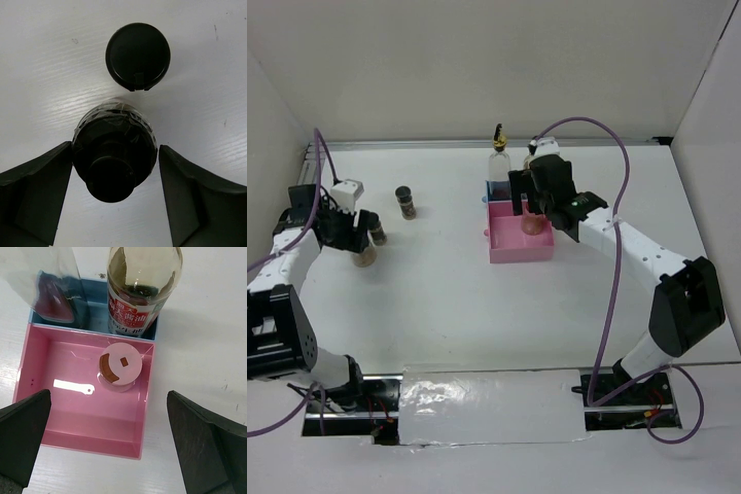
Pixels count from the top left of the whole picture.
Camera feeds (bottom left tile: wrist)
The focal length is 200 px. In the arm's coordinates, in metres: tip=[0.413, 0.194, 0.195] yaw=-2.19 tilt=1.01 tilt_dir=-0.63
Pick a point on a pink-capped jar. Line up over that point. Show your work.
Pink-capped jar: at (122, 366)
Spot straight below the gripper: (111, 396)
Offset right in the image ≈ 0.013 m
Offset up in the image ≈ 0.031 m
Image right, in the arm's axes = (cos(yaw), sin(yaw)) = (cos(-2.19), sin(-2.19)) = (-0.580, -0.814)
Image up, in the arm's axes = (-sin(yaw), cos(yaw)) = (0.814, -0.580)
Move = offset right × image right + offset up × image up = 0.013 × (-0.580, -0.814) + 0.031 × (0.814, -0.580) = (0.018, -0.029) m
Target = tip + move = (0.413, 0.194) + (0.018, -0.029) = (0.431, 0.165) m
Length of the move = √(0.018² + (-0.029)²) = 0.034 m
Lined up to begin with (within 0.02 m)? 0.034 ≥ 0.02, so no
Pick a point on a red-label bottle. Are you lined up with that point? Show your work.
Red-label bottle: at (138, 293)
Spot straight below the gripper: (111, 396)
Offset right in the image ≈ 0.023 m
Offset up in the image ≈ 0.084 m
Image right, in the arm's axes = (cos(yaw), sin(yaw)) = (cos(-2.19), sin(-2.19)) = (-0.580, -0.814)
Image up, in the arm's axes = (-sin(yaw), cos(yaw)) = (0.814, -0.580)
Move = offset right × image right + offset up × image up = 0.023 × (-0.580, -0.814) + 0.084 × (0.814, -0.580) = (0.055, -0.067) m
Target = tip + move = (0.413, 0.194) + (0.055, -0.067) = (0.468, 0.127) m
Length of the move = √(0.055² + (-0.067)²) = 0.087 m
Lined up (within 0.02 m)? 0.087 ≥ 0.02, so no
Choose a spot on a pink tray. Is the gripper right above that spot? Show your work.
Pink tray: at (75, 425)
Spot straight below the gripper: (111, 396)
Offset right in the image ≈ -0.057 m
Offset up in the image ≈ -0.046 m
Image right, in the arm's axes = (cos(yaw), sin(yaw)) = (cos(-2.19), sin(-2.19)) = (-0.580, -0.814)
Image up, in the arm's axes = (-sin(yaw), cos(yaw)) = (0.814, -0.580)
Move = offset right × image right + offset up × image up = -0.057 × (-0.580, -0.814) + (-0.046) × (0.814, -0.580) = (-0.004, 0.073) m
Target = tip + move = (0.413, 0.194) + (-0.004, 0.073) = (0.409, 0.267) m
Length of the move = √((-0.004)² + 0.073²) = 0.073 m
Lined up (within 0.02 m)? 0.073 ≥ 0.02, so no
